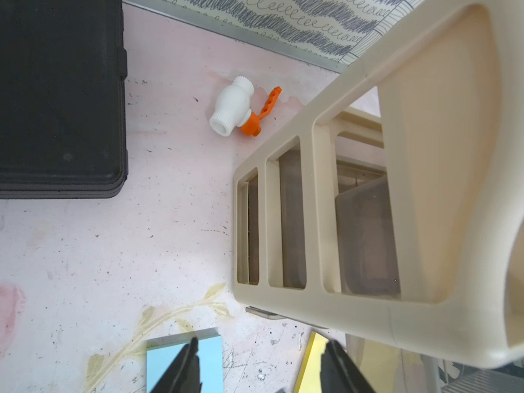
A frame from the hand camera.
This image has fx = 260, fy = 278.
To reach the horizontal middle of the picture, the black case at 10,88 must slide right.
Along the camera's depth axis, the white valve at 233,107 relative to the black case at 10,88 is farther.
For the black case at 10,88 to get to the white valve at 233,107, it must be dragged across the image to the right.
